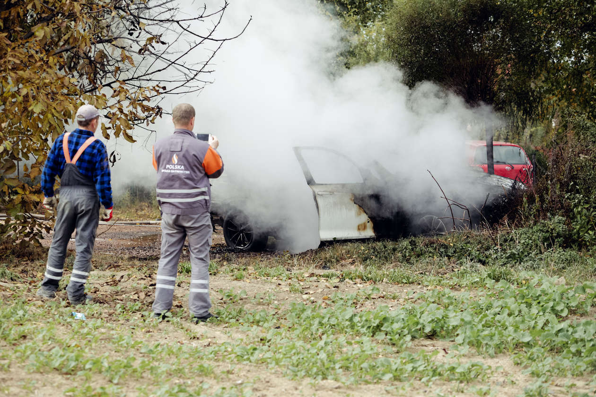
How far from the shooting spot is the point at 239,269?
14.1 meters

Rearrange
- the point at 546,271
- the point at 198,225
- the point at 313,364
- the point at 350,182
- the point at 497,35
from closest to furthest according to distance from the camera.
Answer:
the point at 313,364 → the point at 198,225 → the point at 546,271 → the point at 350,182 → the point at 497,35

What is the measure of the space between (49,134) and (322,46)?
27.5 ft

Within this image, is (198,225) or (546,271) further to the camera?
(546,271)

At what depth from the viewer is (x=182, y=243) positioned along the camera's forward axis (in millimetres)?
9641

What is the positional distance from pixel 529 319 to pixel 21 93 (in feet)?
18.6

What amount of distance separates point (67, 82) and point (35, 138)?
72 centimetres

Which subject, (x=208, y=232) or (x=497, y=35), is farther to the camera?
(x=497, y=35)

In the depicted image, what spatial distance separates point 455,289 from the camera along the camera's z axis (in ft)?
39.2

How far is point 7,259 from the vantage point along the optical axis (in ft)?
47.0

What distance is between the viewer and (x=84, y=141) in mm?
10023

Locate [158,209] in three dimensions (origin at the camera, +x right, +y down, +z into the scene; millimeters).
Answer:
(-3912, 311, 32594)

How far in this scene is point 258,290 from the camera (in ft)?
38.7

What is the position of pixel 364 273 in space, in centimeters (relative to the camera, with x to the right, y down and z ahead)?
(74, 84, 1297)

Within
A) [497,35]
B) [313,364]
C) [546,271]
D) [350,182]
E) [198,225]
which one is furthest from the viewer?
[497,35]

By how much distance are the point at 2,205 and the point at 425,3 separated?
10.4 m

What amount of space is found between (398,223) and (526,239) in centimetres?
198

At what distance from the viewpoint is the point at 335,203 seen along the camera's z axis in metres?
15.0

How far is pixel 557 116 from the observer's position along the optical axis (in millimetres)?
24875

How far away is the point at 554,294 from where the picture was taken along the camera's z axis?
9.73 meters

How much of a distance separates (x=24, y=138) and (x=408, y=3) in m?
10.8

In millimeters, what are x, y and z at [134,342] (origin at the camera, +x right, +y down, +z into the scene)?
(-1048, 926, 7465)

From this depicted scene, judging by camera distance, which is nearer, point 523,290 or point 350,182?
point 523,290
